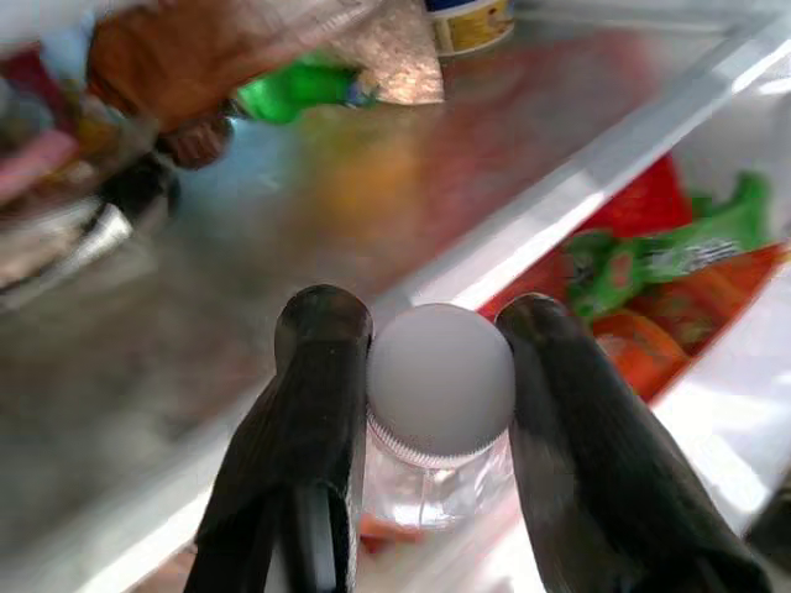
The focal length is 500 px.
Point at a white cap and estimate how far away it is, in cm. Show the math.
Pixel: (440, 363)
Opposite edges: (441, 304), (441, 466)
Span in pixels = 466 - 304 = 162 px
Real span ≈ 2.9 cm
Depth = focal length · real span / span in pixels = 500 · 2.9 / 162 = 9.0 cm
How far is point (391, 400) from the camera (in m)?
0.087
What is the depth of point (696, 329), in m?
0.398
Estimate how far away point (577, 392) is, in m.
0.069
